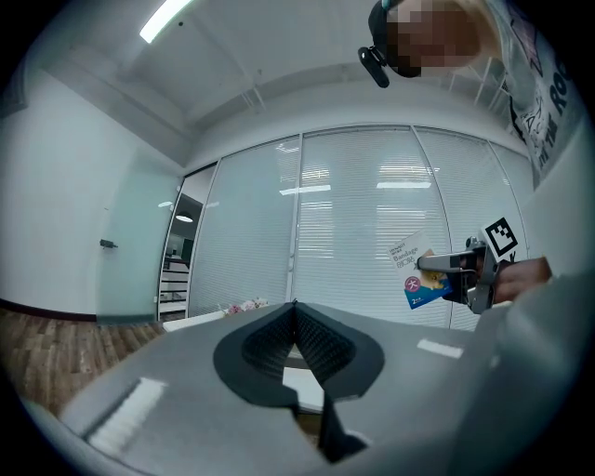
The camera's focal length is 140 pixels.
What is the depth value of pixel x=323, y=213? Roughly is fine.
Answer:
~99 cm
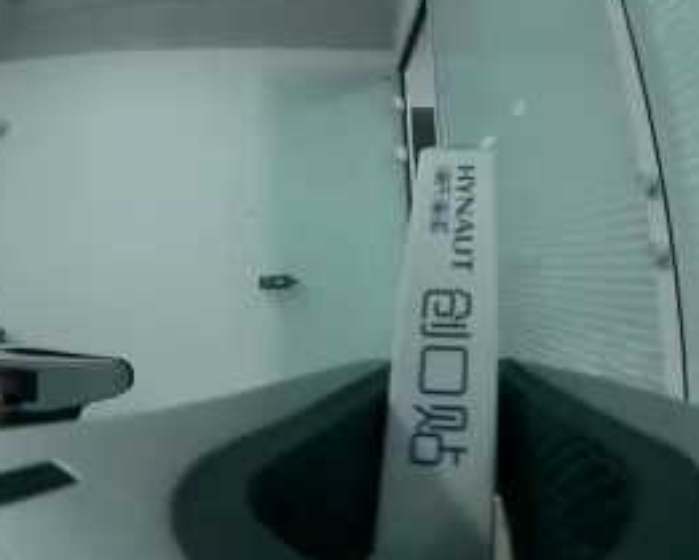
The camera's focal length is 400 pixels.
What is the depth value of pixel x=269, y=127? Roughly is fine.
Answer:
~239 cm
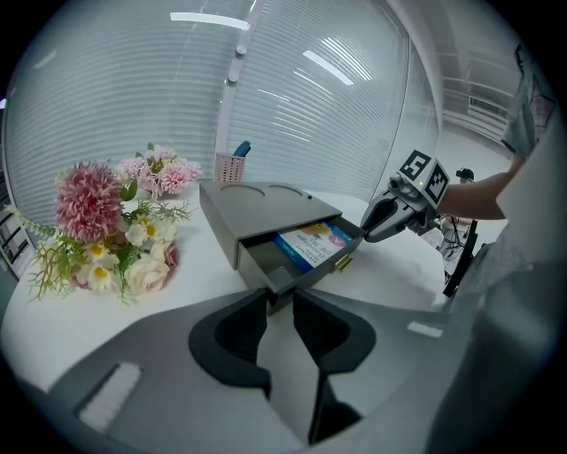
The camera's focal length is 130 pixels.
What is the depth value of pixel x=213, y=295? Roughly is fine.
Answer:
~12 cm
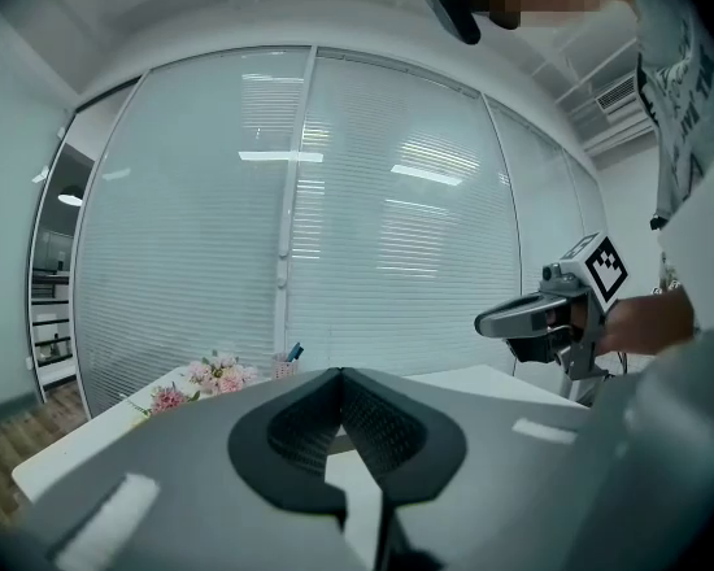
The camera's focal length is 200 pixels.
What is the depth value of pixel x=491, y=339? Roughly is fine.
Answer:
~82 cm
